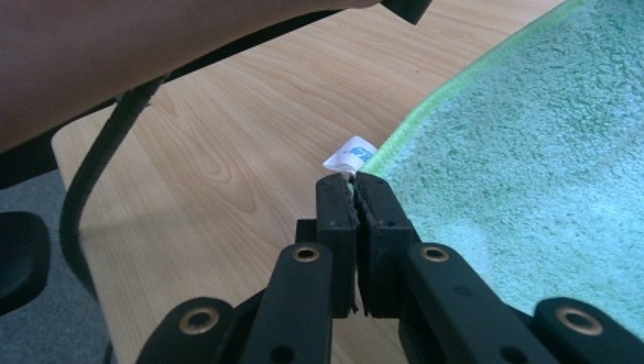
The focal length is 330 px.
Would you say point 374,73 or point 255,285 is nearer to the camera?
point 255,285

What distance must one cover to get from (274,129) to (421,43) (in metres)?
0.203

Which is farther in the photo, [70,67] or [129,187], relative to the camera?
[129,187]

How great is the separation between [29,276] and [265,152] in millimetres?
183

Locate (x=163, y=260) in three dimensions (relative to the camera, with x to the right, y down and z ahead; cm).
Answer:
(-9.5, 4.8, 19.8)

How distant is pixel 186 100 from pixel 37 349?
913 millimetres

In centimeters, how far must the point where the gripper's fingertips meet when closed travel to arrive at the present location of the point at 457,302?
6.0

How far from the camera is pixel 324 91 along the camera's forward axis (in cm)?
31.1

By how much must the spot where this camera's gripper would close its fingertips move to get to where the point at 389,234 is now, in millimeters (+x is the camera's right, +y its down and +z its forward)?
(6, 5, -38)

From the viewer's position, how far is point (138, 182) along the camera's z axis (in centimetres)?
24.8

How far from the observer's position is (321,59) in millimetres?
357

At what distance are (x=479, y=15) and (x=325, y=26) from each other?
0.187 metres

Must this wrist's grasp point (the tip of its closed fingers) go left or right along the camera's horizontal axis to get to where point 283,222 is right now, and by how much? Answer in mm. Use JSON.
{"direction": "left", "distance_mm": 33}

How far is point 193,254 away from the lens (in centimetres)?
19.9

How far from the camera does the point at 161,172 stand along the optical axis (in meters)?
0.255

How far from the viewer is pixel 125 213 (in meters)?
0.228

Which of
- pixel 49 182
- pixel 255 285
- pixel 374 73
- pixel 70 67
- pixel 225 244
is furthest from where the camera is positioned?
pixel 49 182

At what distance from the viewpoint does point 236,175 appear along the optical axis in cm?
24.4

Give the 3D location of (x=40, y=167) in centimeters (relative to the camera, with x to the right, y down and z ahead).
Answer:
(-84.2, -4.2, 98.1)

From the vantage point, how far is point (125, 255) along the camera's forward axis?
20.4 centimetres

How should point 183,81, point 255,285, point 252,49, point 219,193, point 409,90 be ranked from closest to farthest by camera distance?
point 255,285, point 219,193, point 409,90, point 183,81, point 252,49

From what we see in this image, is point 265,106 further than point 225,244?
Yes

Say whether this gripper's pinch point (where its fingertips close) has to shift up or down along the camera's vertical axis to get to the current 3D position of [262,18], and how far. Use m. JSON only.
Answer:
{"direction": "up", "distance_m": 0.077}

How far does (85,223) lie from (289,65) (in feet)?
0.781

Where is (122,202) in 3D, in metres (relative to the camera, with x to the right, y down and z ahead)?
(-0.143, 0.015, 0.236)

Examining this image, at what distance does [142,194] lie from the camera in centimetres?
23.9

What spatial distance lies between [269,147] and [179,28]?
137 mm
